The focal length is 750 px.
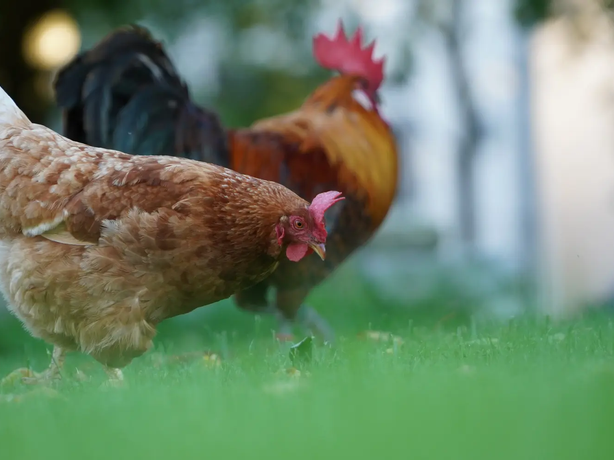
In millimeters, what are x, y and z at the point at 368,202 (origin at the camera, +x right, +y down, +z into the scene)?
(421, -190, 5116)

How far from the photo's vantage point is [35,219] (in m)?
3.52

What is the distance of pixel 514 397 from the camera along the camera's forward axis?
2.61m

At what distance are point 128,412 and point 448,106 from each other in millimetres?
9710

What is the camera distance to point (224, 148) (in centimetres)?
508

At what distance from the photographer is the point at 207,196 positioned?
347cm

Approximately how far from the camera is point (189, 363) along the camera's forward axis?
13.8ft

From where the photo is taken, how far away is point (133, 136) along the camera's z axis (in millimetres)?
5013

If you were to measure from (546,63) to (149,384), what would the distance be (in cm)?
831

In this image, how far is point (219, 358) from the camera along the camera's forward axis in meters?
4.34

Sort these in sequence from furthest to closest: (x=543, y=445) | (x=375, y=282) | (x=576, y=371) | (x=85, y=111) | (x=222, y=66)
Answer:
(x=222, y=66), (x=375, y=282), (x=85, y=111), (x=576, y=371), (x=543, y=445)

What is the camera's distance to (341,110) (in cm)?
551

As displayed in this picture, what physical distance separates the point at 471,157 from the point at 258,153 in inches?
250

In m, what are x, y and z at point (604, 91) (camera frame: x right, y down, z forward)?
(3.35, -1.56, 8.46)

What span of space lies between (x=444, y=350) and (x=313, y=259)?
1.21 meters

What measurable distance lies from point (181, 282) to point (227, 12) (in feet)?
21.6

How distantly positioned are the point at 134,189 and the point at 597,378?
2.15m

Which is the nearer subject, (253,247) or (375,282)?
(253,247)

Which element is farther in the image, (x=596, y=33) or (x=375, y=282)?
(x=375, y=282)

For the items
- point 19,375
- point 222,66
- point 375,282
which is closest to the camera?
point 19,375

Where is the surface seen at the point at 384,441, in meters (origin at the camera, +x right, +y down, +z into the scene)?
(0.24, 0.66, 2.34)

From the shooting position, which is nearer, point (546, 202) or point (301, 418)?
point (301, 418)

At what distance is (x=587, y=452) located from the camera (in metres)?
2.21
